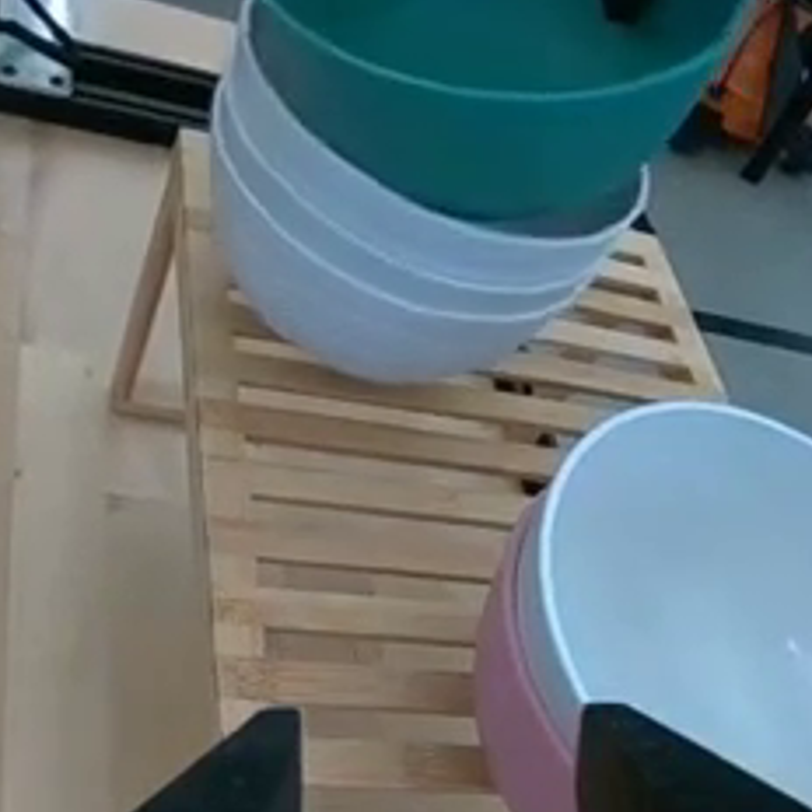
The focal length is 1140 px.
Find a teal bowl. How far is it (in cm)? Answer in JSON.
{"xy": [404, 40], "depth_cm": 40.6}
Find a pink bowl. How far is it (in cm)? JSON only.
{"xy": [526, 754], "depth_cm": 29.2}
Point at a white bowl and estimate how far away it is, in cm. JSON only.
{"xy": [747, 603], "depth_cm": 35.4}
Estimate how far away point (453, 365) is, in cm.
40.7
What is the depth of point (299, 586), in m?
0.372
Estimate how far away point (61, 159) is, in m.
0.728
